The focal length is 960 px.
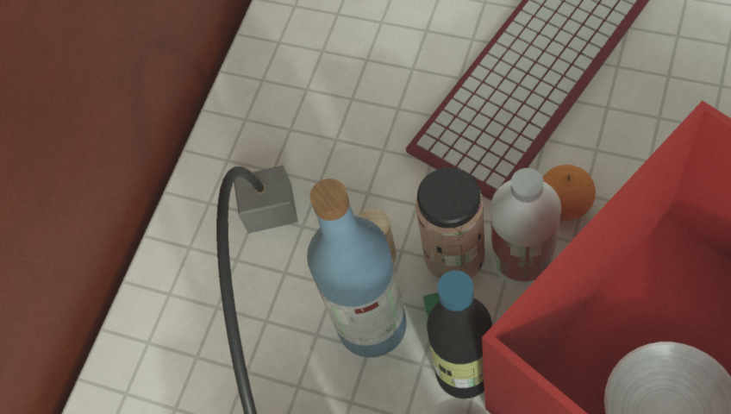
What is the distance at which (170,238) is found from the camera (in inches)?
43.95

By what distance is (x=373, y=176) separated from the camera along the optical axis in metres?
1.12

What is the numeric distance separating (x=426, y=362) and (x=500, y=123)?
0.30m

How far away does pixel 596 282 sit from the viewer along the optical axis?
0.97 m

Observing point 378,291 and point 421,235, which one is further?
point 421,235

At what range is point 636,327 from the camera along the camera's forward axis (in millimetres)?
997

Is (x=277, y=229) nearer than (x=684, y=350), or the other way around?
(x=684, y=350)

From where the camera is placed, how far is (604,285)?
101.7 centimetres

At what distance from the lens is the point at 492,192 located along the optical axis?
1076 mm

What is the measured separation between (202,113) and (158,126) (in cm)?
7.1

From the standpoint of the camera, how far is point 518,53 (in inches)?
45.55

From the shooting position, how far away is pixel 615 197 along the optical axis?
829 millimetres

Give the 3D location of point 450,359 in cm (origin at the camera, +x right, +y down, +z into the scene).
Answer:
(7.8, 13.9, 87.8)

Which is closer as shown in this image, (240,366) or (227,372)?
(240,366)

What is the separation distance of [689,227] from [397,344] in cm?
33.7

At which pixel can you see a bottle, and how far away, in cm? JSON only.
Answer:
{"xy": [458, 336], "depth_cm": 84.7}

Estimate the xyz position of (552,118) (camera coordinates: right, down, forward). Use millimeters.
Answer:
(216, -102, 1110)

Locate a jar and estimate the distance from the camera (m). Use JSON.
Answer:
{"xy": [451, 222], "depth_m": 0.918}

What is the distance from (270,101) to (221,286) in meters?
0.49
